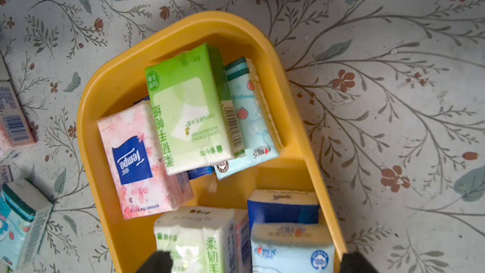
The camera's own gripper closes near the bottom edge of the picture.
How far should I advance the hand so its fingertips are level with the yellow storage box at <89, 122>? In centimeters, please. 12.6
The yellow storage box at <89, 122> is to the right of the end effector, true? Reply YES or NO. NO
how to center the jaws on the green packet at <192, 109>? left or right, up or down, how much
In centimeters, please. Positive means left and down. 4.6, -0.3
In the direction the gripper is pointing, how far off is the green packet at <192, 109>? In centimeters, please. 10.3
